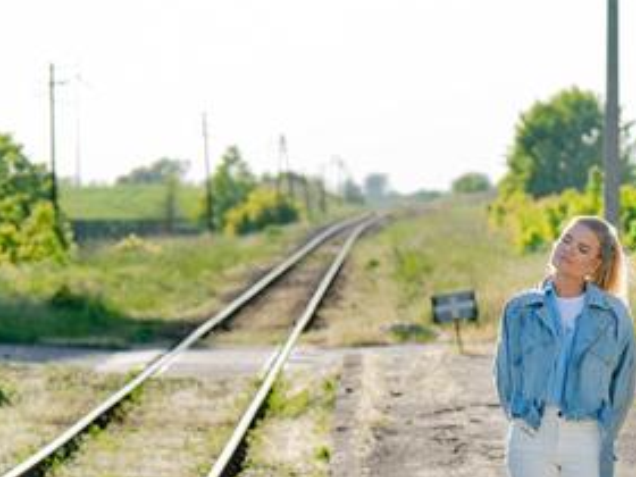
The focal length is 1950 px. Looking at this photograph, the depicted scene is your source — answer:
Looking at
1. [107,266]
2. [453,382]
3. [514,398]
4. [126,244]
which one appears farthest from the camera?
[126,244]

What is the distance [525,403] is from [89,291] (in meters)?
30.5

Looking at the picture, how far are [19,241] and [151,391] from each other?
4243 cm

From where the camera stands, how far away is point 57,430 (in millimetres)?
16953

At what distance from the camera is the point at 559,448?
22.7 ft

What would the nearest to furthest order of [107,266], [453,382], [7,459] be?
[7,459]
[453,382]
[107,266]

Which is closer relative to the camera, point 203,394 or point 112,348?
point 203,394

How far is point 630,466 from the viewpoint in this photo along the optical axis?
1374cm

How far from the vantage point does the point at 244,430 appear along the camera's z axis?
16.1 meters

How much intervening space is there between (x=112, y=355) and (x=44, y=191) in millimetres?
54210

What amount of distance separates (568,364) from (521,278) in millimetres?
30110

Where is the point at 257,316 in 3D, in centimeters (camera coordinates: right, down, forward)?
(-106, 138, 3423)

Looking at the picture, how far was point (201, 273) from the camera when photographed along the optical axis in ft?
161

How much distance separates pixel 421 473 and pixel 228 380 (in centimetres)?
837

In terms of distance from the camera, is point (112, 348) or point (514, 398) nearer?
point (514, 398)

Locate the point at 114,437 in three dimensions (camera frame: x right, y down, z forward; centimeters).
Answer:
(-174, 170, 1662)

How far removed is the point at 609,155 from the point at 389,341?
453cm

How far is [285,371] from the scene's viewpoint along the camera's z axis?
22.8 metres

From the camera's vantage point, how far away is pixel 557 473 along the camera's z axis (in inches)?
277

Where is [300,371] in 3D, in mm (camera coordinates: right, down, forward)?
(-200, 1559, 22804)

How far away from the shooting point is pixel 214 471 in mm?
13463

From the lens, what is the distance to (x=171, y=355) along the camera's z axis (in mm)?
25664

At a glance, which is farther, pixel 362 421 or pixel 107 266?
pixel 107 266
